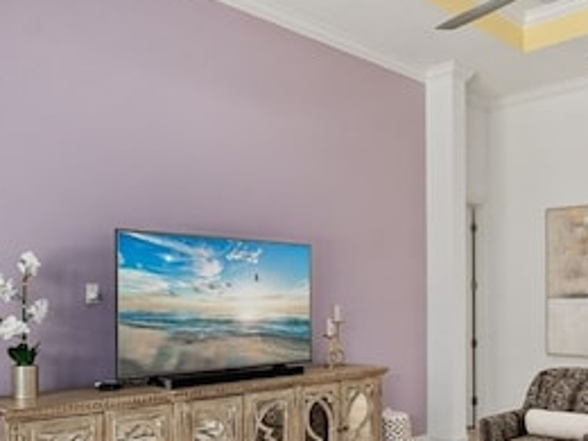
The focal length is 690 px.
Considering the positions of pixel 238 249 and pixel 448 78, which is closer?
pixel 238 249

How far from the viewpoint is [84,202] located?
4.03 meters

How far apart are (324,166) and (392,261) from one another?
103 centimetres

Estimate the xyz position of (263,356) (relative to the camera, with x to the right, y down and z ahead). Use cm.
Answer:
(-18, 87, 436)

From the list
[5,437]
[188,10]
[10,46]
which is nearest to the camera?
[5,437]

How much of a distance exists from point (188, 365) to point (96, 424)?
725mm

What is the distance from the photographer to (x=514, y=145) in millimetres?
6925

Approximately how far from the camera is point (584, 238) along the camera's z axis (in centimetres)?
623

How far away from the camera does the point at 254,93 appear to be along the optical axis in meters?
4.92

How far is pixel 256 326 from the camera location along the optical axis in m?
4.36

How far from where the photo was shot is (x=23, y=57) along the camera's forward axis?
3901mm

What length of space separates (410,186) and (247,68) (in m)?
1.86

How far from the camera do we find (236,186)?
15.6 feet

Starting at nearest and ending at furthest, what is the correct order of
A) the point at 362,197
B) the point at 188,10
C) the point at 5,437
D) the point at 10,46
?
the point at 5,437 < the point at 10,46 < the point at 188,10 < the point at 362,197

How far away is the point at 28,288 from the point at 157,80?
149cm

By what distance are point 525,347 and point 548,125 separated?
7.17ft

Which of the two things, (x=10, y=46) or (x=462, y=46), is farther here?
(x=462, y=46)

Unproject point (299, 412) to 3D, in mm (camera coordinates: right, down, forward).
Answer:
(43, 1200, 4195)

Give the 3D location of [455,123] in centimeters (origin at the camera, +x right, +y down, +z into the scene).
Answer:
(144, -84, 609)

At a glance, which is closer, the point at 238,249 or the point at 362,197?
the point at 238,249

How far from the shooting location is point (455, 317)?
5837mm

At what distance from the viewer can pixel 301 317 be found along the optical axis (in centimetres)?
463

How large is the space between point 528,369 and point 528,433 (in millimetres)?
2518
